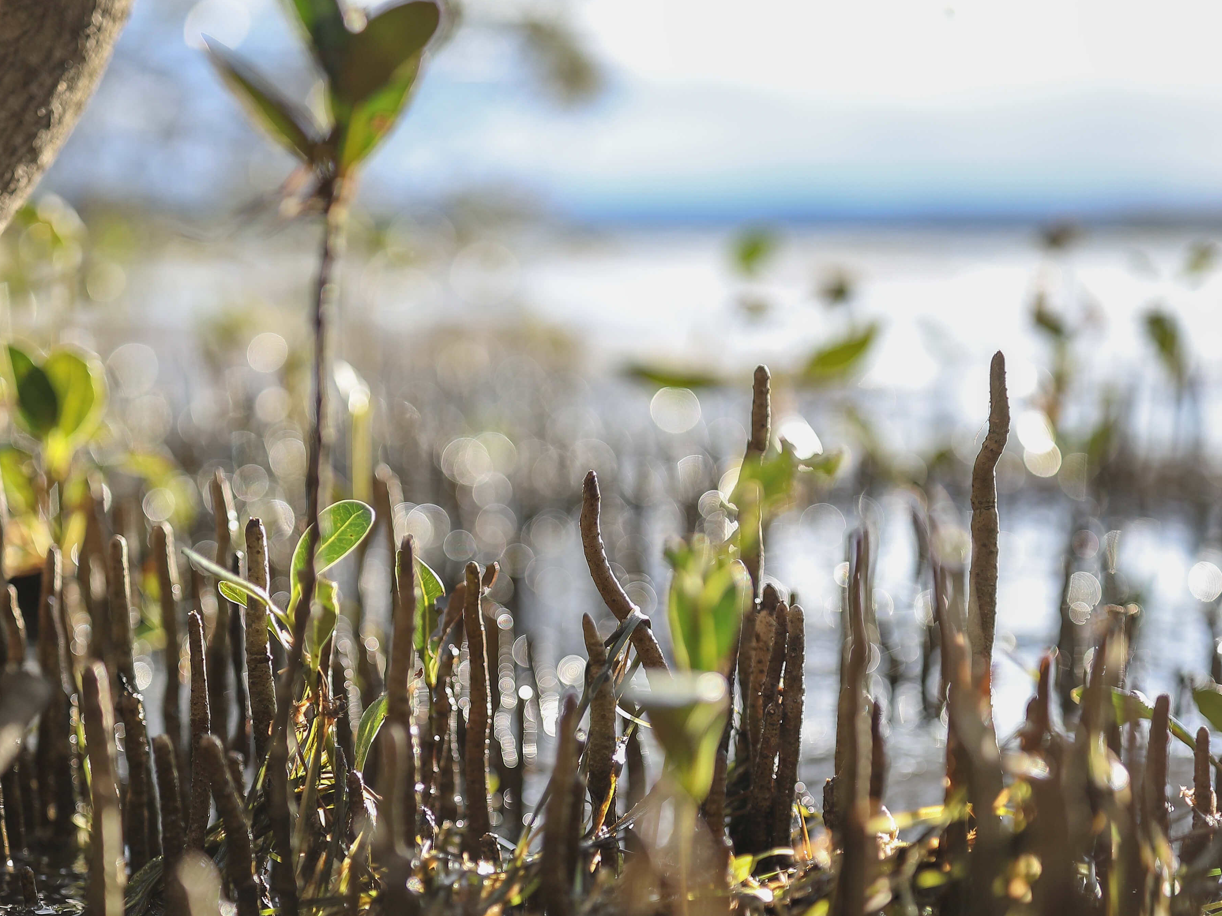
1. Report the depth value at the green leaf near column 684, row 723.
The green leaf near column 684, row 723 sits about 66.2 centimetres away.
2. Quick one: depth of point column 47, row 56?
Its depth is about 87.0 centimetres.
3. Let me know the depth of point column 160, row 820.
90.3 centimetres.
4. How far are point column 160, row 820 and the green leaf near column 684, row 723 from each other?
Roughly 32.6 centimetres in a straight line.
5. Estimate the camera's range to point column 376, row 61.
I'd say 87.4 centimetres.
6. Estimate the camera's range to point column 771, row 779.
It's roughly 88.8 centimetres from the lens.
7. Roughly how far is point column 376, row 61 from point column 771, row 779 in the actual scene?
Just about 34.8 centimetres.
